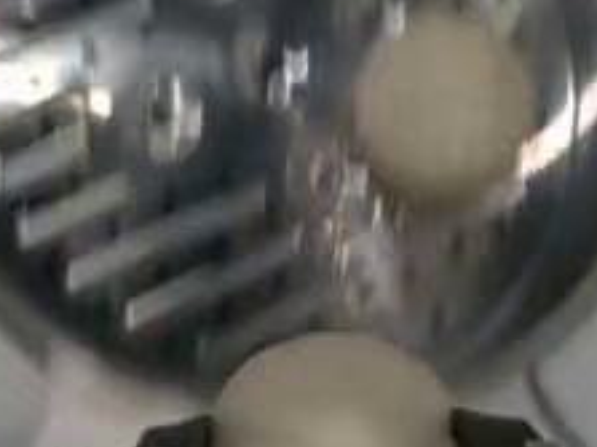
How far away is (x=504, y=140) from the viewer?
342 millimetres

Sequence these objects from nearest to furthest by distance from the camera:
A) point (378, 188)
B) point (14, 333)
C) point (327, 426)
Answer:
point (327, 426), point (14, 333), point (378, 188)

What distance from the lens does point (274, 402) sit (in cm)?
23.0

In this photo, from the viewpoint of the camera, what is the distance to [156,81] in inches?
14.10

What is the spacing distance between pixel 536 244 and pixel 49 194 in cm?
19.0

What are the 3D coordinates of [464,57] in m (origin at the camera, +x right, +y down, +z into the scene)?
(0.064, -0.063, 0.340)

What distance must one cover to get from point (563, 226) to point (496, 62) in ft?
0.223

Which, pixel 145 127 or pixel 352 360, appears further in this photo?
pixel 145 127

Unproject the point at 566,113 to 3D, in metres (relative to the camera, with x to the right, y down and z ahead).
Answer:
(0.108, -0.044, 0.355)

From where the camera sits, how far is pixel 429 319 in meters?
0.361

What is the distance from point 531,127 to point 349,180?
77mm

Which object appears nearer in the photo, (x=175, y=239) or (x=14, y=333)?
(x=14, y=333)

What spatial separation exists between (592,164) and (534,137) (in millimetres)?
28

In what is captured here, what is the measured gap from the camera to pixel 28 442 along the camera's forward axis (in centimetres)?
45.7

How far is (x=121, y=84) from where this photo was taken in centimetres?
35.5

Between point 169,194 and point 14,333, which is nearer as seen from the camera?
point 14,333

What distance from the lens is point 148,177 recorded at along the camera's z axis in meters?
0.349

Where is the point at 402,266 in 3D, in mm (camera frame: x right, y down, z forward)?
(43, 18, 364)

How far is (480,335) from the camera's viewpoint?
1.120 ft

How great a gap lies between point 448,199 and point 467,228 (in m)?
0.019

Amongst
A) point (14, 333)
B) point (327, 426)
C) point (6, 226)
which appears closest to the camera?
point (327, 426)

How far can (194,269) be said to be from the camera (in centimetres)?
34.5

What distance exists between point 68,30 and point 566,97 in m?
0.202
